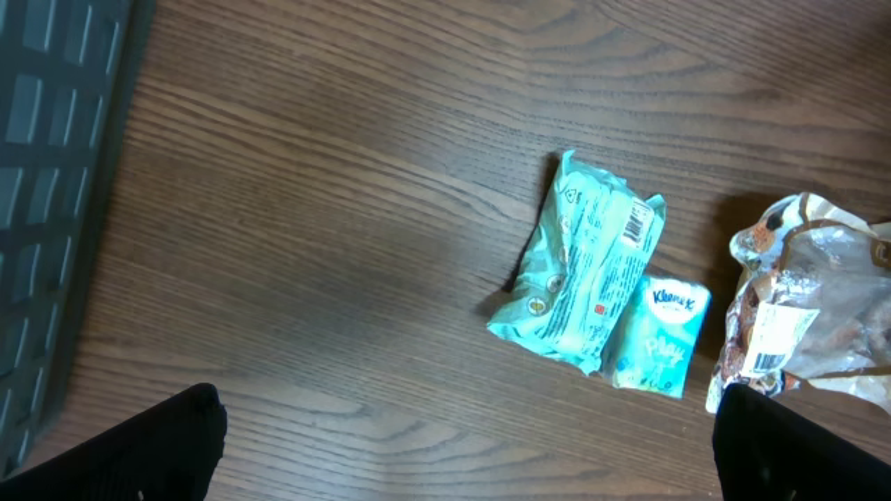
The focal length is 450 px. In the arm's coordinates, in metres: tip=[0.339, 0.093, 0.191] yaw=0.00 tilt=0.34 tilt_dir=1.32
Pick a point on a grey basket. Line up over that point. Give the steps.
Grey basket: at (70, 48)
Going straight down, the gripper lands at: (419, 266)
Offset right in the picture ≈ -0.148 m
Offset up in the picture ≈ 0.105 m
Picture right, in the arm's axes = (cos(yaw), sin(yaw)) = (cos(0.00), sin(0.00)) = (1.000, 0.000)
Picture up, in the arm's axes = (-sin(yaw), cos(yaw)) = (0.000, 1.000)
Move = offset right × picture right + offset up × picture up = -0.148 × (1.000, 0.000) + 0.105 × (0.000, 1.000) = (-0.148, 0.105) m
Target = tip + move = (0.339, 0.093) + (-0.148, 0.105) = (0.191, 0.198) m
Distance to move = √((-0.148)² + 0.105²) = 0.181 m
Lined up to begin with (within 0.02 m)? 0.181 ≥ 0.02, so no
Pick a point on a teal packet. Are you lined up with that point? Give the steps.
Teal packet: at (599, 230)
Going straight down, the gripper lands at: (419, 266)
Offset right in the picture ≈ 0.107 m
Offset up in the picture ≈ 0.025 m
Picture right, in the arm's axes = (cos(yaw), sin(yaw)) = (cos(0.00), sin(0.00)) = (1.000, 0.000)
Picture up, in the arm's axes = (-sin(yaw), cos(yaw)) = (0.000, 1.000)
Move = offset right × picture right + offset up × picture up = 0.107 × (1.000, 0.000) + 0.025 × (0.000, 1.000) = (0.107, 0.025) m
Target = tip + move = (0.339, 0.093) + (0.107, 0.025) = (0.446, 0.118) m
Distance to move = √(0.107² + 0.025²) = 0.110 m
Lined up (within 0.02 m)? 0.110 ≥ 0.02, so no
